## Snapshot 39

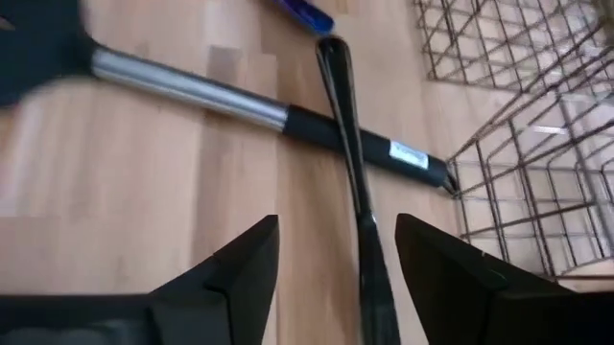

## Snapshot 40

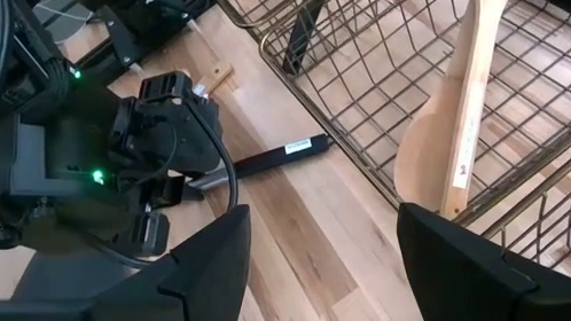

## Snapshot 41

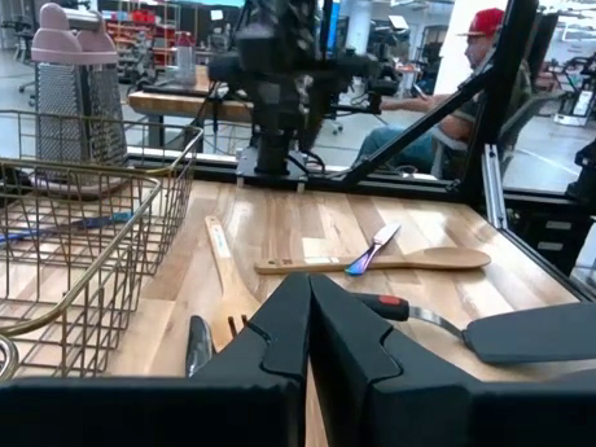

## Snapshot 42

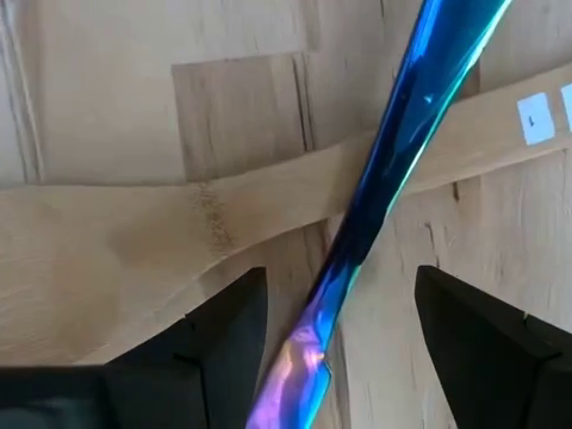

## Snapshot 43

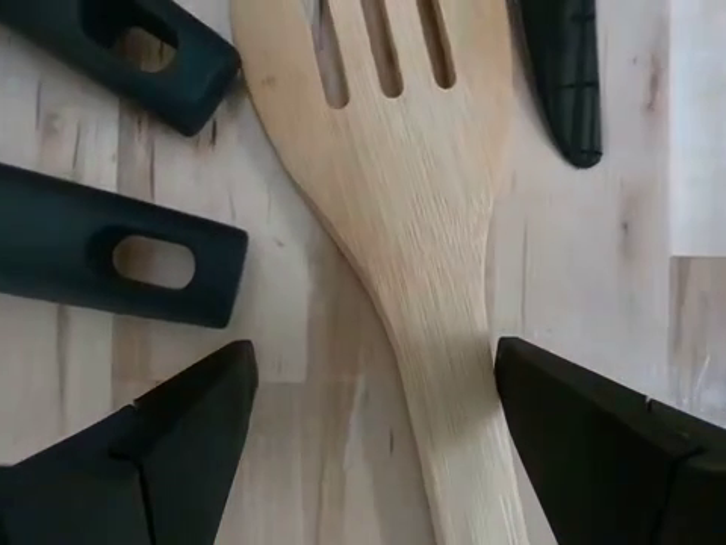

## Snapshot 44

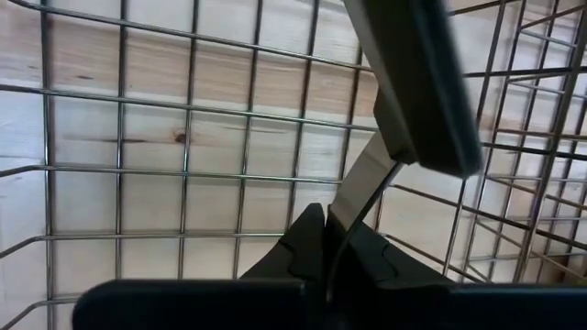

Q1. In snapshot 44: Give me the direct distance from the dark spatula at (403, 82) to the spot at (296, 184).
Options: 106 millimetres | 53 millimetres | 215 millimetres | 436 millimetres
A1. 106 millimetres

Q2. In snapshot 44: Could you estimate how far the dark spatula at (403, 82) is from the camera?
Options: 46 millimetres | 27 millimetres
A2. 46 millimetres

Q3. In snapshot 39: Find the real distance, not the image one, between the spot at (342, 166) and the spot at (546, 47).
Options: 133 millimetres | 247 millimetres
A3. 247 millimetres

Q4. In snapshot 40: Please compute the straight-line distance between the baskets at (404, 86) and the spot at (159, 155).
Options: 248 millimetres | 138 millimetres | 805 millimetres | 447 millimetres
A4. 248 millimetres

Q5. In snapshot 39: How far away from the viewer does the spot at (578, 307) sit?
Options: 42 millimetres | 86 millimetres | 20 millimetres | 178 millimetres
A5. 42 millimetres

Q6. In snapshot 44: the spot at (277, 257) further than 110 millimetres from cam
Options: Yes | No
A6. No

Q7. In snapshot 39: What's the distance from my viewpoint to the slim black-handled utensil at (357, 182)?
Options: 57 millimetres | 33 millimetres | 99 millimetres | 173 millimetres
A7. 173 millimetres

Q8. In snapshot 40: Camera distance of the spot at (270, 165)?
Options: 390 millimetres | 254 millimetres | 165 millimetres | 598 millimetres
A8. 390 millimetres

